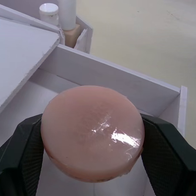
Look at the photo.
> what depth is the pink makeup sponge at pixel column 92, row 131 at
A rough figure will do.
roughly 0.08 m
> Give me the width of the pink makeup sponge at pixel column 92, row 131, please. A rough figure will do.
roughly 0.05 m
